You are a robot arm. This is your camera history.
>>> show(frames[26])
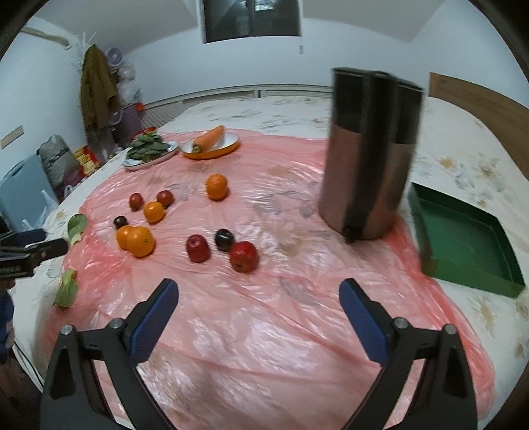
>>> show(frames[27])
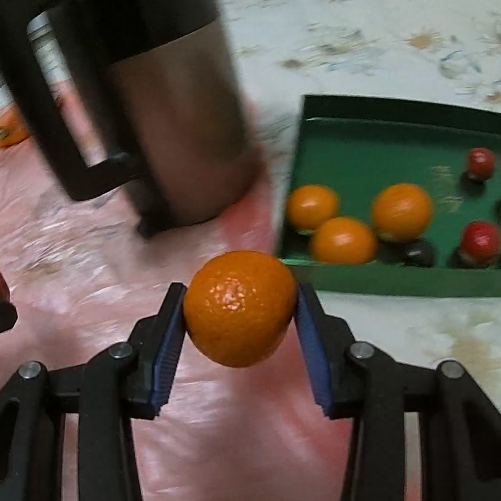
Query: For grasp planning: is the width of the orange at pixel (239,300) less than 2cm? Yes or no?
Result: No
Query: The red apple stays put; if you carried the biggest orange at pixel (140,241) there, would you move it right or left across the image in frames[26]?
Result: Right
